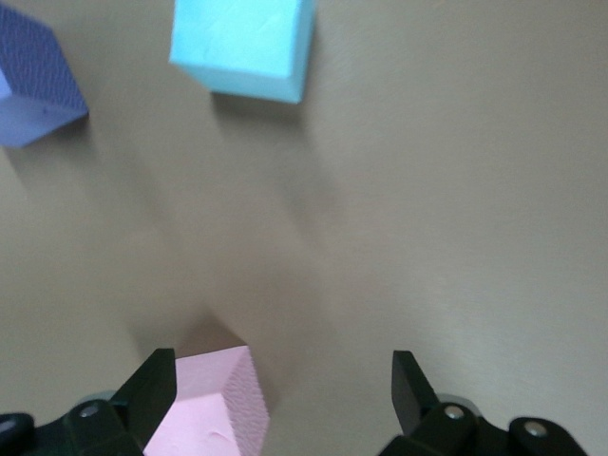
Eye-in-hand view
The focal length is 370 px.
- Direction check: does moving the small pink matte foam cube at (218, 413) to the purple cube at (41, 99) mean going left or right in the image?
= left
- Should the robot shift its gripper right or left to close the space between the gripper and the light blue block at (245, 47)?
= left
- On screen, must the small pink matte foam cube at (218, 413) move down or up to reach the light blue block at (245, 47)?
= up
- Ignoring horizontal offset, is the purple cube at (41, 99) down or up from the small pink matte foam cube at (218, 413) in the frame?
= up
